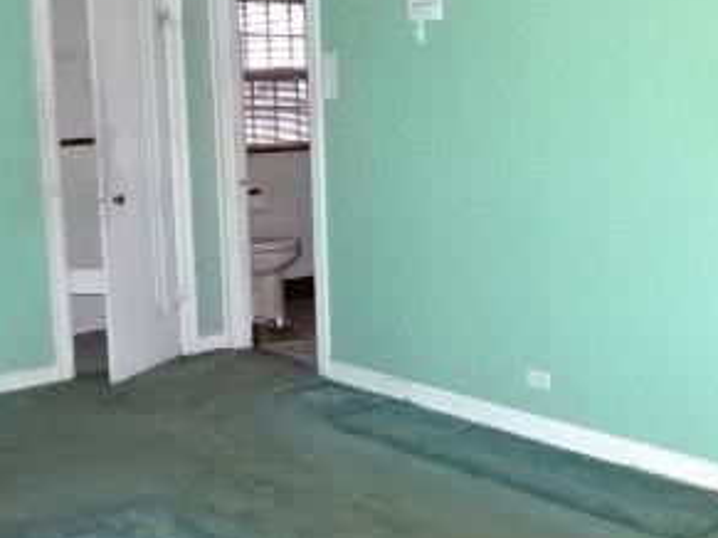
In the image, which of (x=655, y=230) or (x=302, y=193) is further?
(x=302, y=193)

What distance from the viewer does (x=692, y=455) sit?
371 cm

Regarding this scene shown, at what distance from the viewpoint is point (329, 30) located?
4853 mm

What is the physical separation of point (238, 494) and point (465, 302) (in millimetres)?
1228

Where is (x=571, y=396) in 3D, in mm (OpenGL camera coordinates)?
(772, -461, -4072)

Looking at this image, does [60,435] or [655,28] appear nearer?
[655,28]

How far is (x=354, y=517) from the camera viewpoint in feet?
11.6

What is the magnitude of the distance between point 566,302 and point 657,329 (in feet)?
1.27

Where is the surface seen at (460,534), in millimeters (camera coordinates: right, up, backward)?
(306, -800, -3396)

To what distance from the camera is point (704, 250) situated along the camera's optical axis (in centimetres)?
357

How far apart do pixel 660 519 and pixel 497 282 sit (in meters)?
1.17

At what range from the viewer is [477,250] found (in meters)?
4.34

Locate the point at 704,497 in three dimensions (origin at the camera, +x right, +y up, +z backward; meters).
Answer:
(1.11, -0.73, -3.59)

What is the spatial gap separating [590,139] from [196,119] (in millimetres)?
2362

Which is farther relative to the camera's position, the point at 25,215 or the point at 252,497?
the point at 25,215

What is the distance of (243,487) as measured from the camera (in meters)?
3.83

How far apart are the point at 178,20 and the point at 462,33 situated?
68.4 inches

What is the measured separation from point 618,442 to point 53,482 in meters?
1.99

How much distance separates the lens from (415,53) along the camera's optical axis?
4.45 meters

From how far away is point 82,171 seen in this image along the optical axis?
20.0 ft

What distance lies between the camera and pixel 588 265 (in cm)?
393

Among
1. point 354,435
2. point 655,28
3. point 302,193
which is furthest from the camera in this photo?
point 302,193

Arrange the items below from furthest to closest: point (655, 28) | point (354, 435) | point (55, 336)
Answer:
point (55, 336), point (354, 435), point (655, 28)
